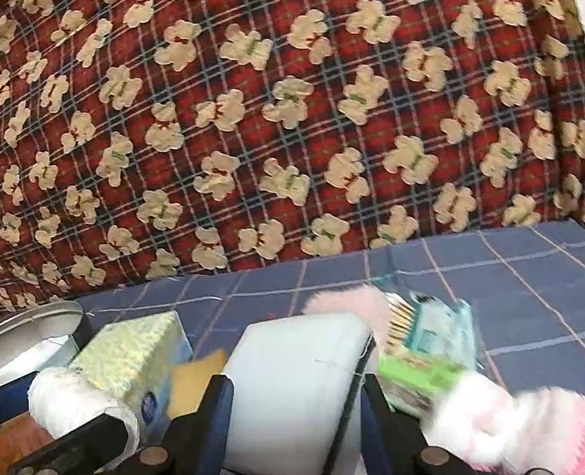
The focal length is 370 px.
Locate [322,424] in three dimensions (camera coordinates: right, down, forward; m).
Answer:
(0.008, 0.050, 0.090)

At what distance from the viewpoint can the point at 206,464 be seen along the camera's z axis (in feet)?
0.234

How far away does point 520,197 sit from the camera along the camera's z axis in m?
0.491

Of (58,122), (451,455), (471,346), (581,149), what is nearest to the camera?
(451,455)

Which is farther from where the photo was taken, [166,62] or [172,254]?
[172,254]

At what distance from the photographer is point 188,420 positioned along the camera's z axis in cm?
8.4

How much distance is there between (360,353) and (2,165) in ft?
2.431

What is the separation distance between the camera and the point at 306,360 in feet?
0.342

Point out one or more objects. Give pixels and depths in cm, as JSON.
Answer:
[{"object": "white sponge", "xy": [296, 402], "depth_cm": 9.6}]

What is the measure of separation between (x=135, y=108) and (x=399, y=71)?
1.242 ft

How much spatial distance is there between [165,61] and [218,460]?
0.524 metres

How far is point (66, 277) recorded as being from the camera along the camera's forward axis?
61.3cm

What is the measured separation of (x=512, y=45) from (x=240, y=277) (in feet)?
1.791

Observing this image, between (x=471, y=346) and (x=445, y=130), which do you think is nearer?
(x=471, y=346)

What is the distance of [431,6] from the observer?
1.386 ft

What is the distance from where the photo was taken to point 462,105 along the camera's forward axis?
460 millimetres

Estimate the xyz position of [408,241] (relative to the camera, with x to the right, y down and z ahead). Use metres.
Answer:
(0.171, 0.004, 0.531)

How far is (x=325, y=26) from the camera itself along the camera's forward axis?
0.451 metres
